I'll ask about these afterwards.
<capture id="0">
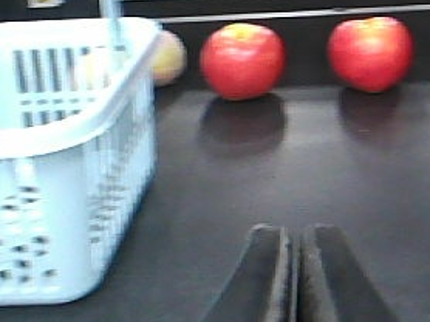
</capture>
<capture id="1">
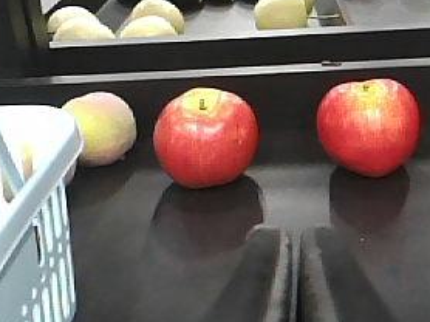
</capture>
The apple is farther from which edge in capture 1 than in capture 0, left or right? Right.
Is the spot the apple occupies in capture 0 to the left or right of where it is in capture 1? Right.
